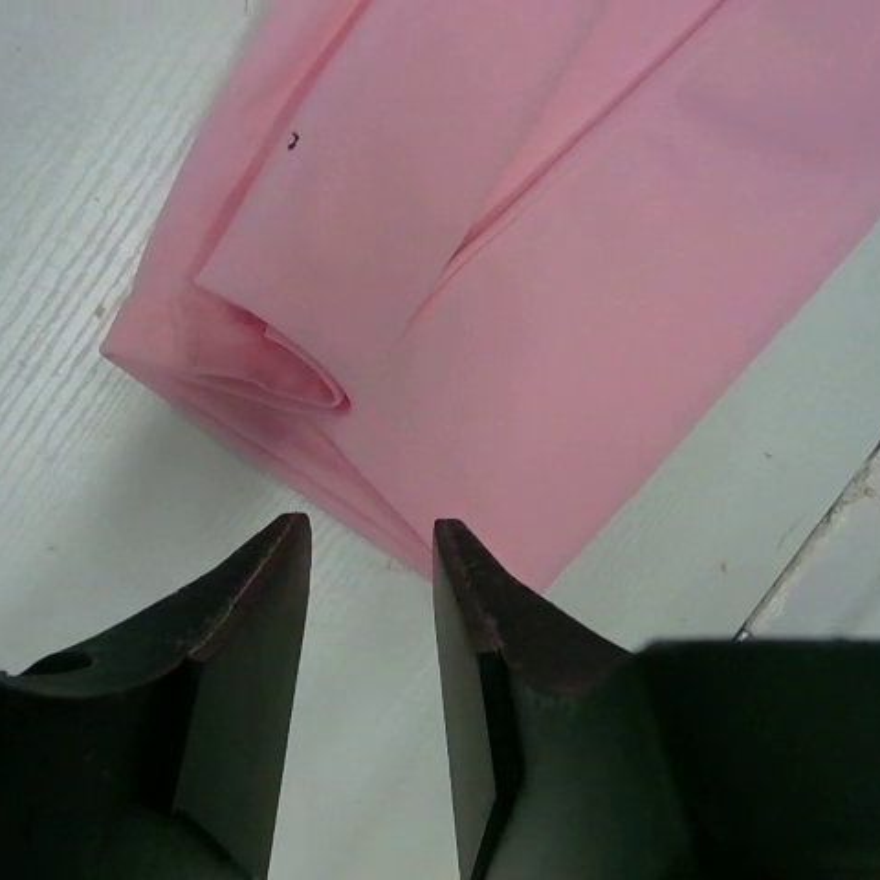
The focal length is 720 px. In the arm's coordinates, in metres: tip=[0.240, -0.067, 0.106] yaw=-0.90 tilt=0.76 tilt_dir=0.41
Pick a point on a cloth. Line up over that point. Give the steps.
Cloth: pixel (472, 248)
Spot straight below the gripper: (317, 461)
Offset right in the picture ≈ 0.050 m
Offset up in the picture ≈ 0.069 m
Picture right, in the arm's axes = (cos(yaw), sin(yaw)) = (cos(-0.90), sin(-0.90)) = (0.622, -0.783)
Picture up, in the arm's axes = (-sin(yaw), cos(yaw)) = (0.783, 0.622)
Move = offset right × picture right + offset up × picture up = 0.050 × (0.622, -0.783) + 0.069 × (0.783, 0.622) = (0.085, 0.004) m
New position = tip + move = (0.240, -0.067) + (0.085, 0.004) = (0.325, -0.063) m
Length of the move = √(0.085² + 0.004²) = 0.085 m
Lined up before moving (within 0.02 m)? 0.085 ≥ 0.02, so no
